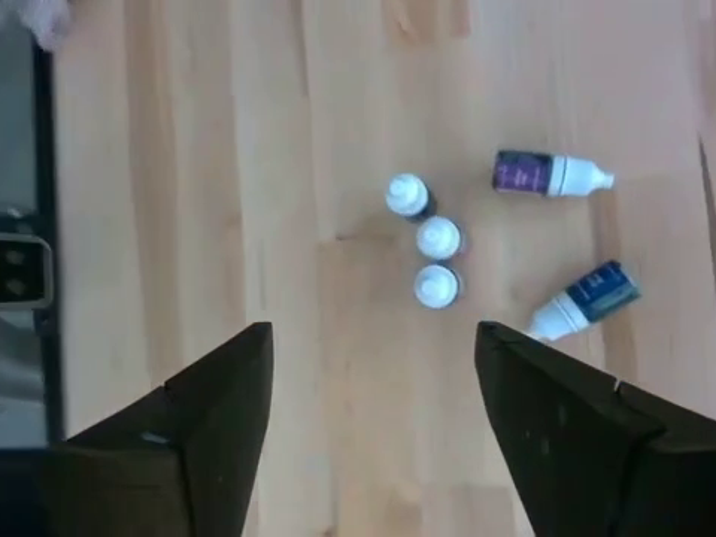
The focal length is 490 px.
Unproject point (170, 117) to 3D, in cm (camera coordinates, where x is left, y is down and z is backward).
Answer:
(11.5, -9.3, -29.1)

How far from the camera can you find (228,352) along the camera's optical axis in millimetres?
86

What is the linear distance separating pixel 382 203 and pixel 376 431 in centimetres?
11.6

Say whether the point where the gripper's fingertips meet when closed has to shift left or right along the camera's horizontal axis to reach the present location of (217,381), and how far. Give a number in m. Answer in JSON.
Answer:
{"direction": "left", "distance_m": 0.028}

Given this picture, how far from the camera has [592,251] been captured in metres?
0.218

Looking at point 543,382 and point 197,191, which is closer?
point 543,382

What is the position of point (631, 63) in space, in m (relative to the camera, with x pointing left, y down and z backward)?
(-0.120, -0.090, -0.215)

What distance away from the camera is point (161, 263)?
290mm

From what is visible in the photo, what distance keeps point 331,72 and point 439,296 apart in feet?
0.452

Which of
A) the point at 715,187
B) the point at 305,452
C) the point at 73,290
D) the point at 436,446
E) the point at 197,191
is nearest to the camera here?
the point at 715,187

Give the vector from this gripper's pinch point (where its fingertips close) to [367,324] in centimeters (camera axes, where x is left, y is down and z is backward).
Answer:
(0.1, 1.1, -14.0)

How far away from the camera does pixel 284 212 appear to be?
26.6 centimetres

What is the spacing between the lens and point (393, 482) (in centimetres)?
24.3

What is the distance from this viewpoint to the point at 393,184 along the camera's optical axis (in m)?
0.204

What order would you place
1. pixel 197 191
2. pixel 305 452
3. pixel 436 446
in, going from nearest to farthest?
pixel 436 446 < pixel 305 452 < pixel 197 191

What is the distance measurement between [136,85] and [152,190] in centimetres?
6.9

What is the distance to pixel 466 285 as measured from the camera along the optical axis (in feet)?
0.771

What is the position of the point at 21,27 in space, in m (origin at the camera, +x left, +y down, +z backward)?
(0.218, -0.156, -0.301)

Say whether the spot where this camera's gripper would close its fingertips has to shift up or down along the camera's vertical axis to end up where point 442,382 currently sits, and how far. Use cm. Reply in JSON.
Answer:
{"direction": "down", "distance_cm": 3.8}

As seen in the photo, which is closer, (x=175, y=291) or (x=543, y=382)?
(x=543, y=382)

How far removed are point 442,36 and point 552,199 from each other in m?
0.097

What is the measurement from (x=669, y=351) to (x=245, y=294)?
0.206 metres

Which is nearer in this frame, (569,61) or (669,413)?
(669,413)

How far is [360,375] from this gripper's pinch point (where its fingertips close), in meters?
0.145

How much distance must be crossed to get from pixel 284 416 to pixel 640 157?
0.213 m

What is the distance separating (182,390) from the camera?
0.071m

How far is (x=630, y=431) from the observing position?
64mm
